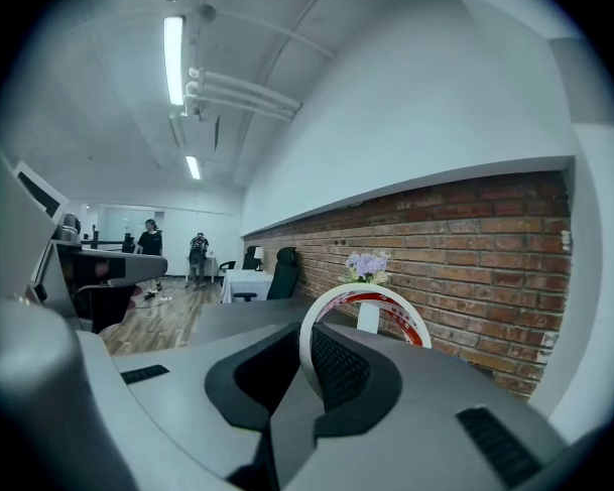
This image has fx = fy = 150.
> Pixel (354, 187) and pixel (422, 137): which one is nearer to the camera?
pixel (422, 137)
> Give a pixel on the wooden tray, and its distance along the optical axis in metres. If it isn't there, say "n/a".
n/a
